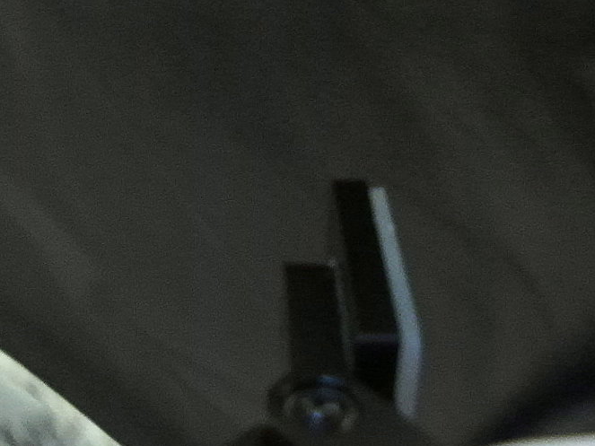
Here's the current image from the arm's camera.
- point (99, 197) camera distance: 0.38 m
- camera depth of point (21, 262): 0.42 m
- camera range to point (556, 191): 0.30 m
